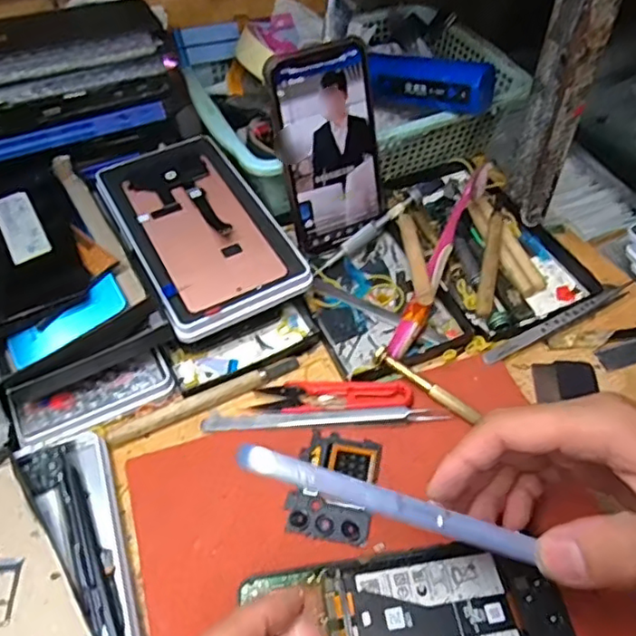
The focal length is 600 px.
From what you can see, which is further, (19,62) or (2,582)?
(19,62)

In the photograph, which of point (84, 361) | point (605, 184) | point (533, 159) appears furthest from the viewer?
point (605, 184)

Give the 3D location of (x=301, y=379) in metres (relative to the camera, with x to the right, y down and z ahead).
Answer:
(-0.011, 0.042, 0.410)

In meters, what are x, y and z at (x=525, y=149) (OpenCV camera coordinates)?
(0.158, -0.129, 0.459)

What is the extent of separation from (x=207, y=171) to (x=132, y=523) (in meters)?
0.266

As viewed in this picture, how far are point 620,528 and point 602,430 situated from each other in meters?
0.046

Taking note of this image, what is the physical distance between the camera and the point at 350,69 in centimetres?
41.5

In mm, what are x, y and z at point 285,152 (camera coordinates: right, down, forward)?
(-23, -117, 425)

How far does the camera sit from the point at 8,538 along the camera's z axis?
0.323 m

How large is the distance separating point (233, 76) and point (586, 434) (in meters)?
0.433

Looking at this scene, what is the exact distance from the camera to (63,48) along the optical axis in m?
0.416

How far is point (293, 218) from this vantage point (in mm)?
455

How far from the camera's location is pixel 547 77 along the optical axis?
413 millimetres

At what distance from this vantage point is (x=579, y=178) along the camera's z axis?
0.679 m

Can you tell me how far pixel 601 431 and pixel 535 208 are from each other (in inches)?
11.48

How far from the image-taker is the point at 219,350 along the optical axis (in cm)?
42.5

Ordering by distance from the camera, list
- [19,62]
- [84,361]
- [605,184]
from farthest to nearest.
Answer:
[605,184] → [19,62] → [84,361]

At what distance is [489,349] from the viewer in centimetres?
41.6

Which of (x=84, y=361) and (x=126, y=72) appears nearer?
(x=84, y=361)

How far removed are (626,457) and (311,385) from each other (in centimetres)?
20.4

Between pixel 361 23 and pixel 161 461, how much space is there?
44.6cm

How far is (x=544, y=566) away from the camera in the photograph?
21.9 cm

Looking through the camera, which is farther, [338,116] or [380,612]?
[338,116]
